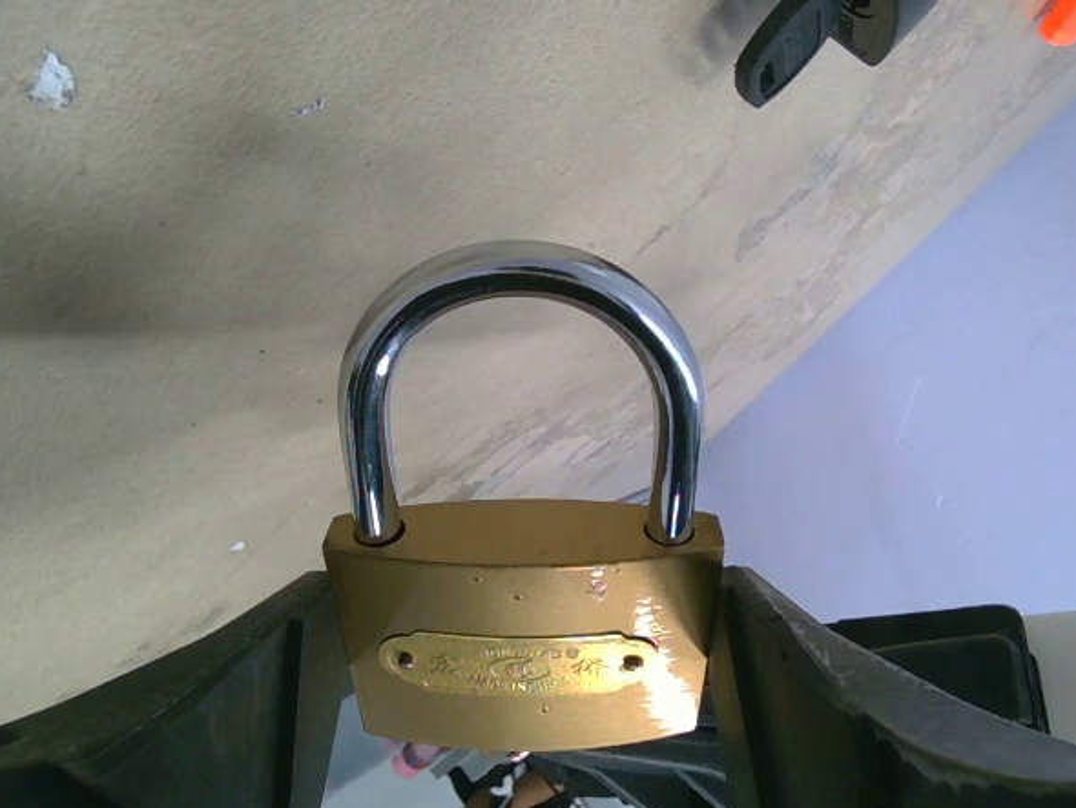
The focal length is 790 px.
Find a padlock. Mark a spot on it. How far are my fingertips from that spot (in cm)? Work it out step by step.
Where the fingertips would meet: pixel (534, 578), depth: about 14.8 cm
Padlock: pixel (527, 602), depth: about 12.4 cm
Ahead = object depth - fingertip depth = 12.4 - 14.8 = -2.4 cm
Right of the fingertips: about 0.0 cm
Down from the fingertips: about 0.0 cm
Straight-line distance = sqrt(ahead^2 + right^2 + down^2) = sqrt((-2.4)^2 + 0.0^2 + 0.0^2) = 2.4 cm
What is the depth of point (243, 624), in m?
0.107
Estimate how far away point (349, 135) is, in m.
0.133
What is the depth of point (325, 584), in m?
0.126
